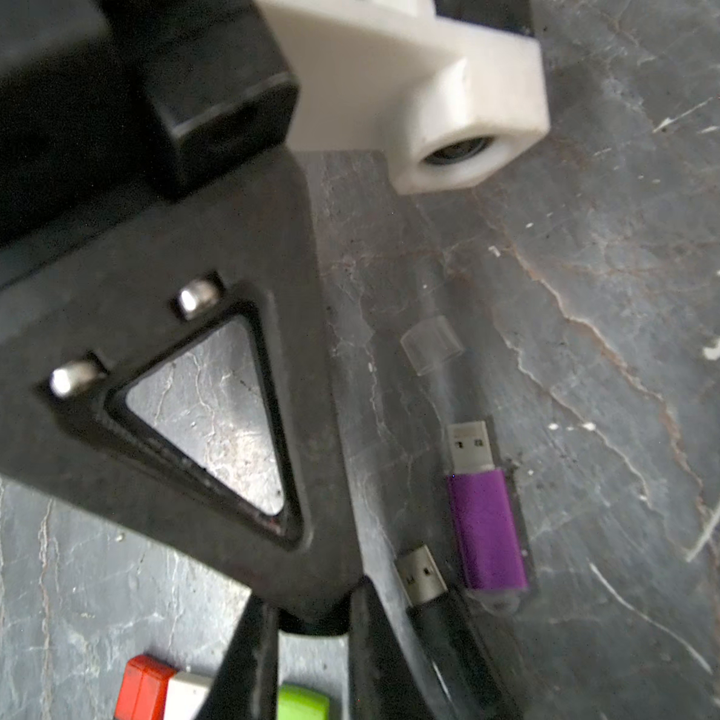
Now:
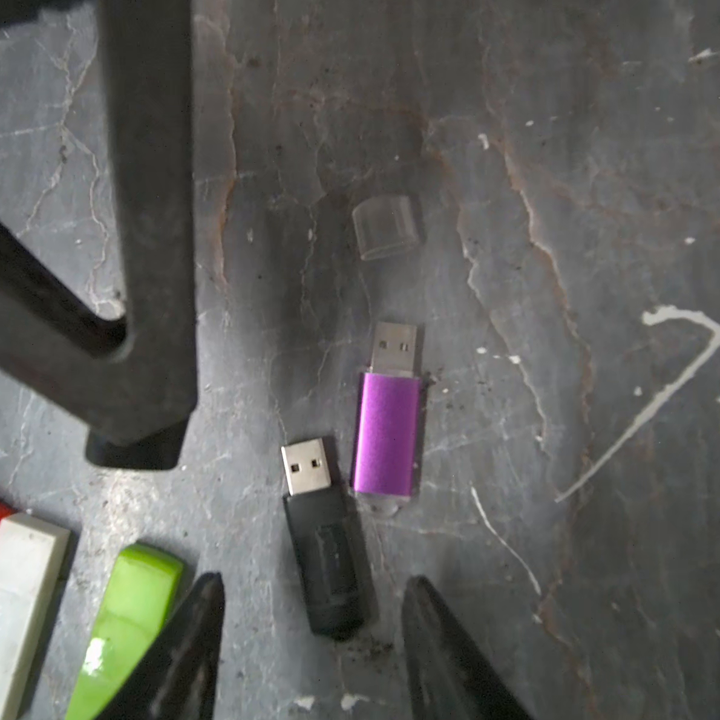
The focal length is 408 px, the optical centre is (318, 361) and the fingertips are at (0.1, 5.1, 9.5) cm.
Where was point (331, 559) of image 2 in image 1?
[468, 669]
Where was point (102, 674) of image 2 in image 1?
out of view
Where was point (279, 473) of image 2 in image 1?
[396, 588]
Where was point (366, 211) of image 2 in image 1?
[411, 336]
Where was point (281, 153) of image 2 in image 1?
[332, 312]
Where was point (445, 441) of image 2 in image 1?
[546, 522]
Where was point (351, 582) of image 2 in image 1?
[496, 690]
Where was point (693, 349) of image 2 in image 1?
out of view
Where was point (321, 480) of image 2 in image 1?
[437, 587]
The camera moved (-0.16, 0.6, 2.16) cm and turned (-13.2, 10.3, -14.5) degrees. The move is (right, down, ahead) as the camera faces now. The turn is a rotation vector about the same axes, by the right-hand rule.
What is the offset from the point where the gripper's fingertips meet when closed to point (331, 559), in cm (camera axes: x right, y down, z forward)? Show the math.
In image 1: (468, 669)
Lens distortion: small, but non-square pixels can throw off triangulation
Estimated depth ≈ 11.5 cm
Right of the camera ≈ 0.4 cm
Down from the camera ≈ 5.2 cm
From the fingertips = (right, down, depth) − fingertips = (0.4, 5.2, 11.5) − (0.1, 5.1, 9.5) = (0.3, 0.1, 2.0) cm
Between the fingers? no
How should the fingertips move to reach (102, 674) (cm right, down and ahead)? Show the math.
In image 1: out of view, so can't triangulate
Estimated depth ≈ 11.3 cm
Right of the camera ≈ -6.0 cm
Down from the camera ≈ 8.1 cm
From the fingertips = (right, down, depth) − fingertips = (-6.0, 8.1, 11.3) − (0.1, 5.1, 9.5) = (-6.1, 3.0, 1.8) cm
Between the fingers? no
